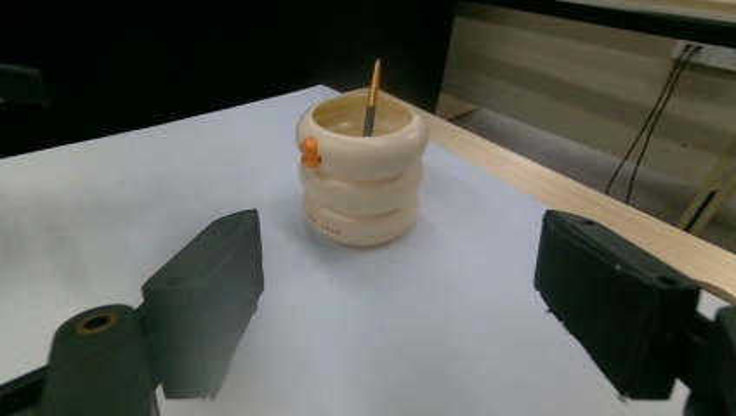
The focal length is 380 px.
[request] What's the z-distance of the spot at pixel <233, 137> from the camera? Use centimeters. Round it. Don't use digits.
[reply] forty-six centimetres
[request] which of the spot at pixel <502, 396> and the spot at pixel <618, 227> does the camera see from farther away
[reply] the spot at pixel <618, 227>
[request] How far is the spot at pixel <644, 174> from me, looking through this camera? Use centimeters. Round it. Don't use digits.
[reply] one hundred twenty-seven centimetres
